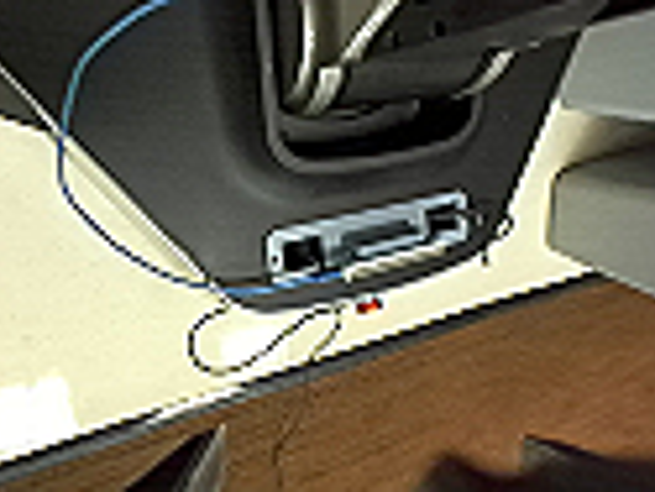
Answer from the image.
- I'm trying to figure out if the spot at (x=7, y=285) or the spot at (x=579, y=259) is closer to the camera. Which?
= spot at (x=7, y=285)
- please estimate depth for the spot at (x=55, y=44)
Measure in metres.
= 0.31
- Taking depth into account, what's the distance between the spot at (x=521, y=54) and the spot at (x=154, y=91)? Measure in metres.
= 0.37
